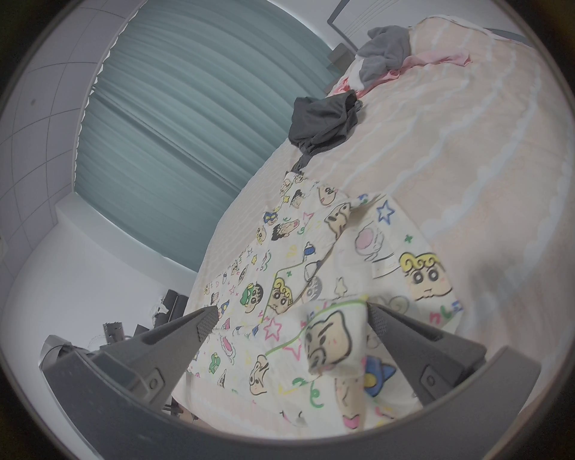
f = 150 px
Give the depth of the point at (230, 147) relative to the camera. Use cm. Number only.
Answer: 134.5
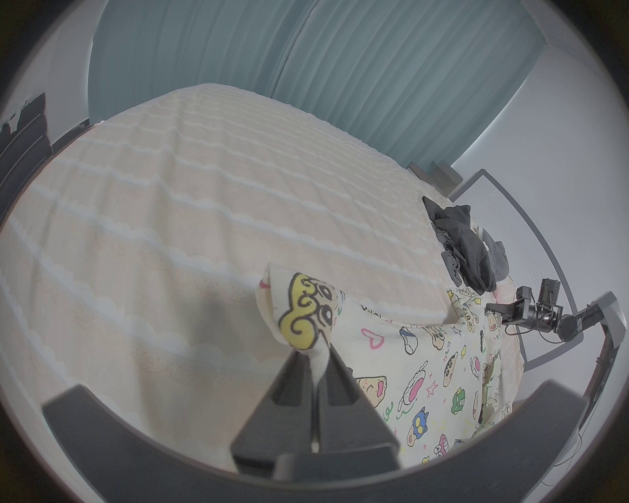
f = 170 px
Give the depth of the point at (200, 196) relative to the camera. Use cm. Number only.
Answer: 18.7
